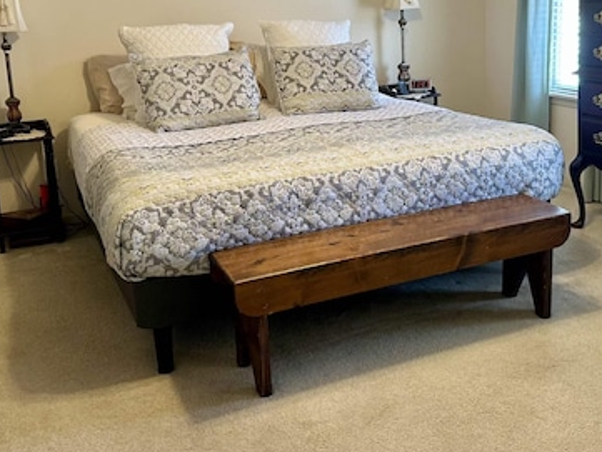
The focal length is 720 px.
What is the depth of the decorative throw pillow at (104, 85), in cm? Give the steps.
Edges: (105, 54), (106, 113)
Actual size ≈ 34.5 cm
Apparent size = √((106 − 105)² + (113 − 54)²) = 59 px
Distance from the camera = focal length × actual size / apparent size = 720 × 34.5 / 59 = 421.0 cm
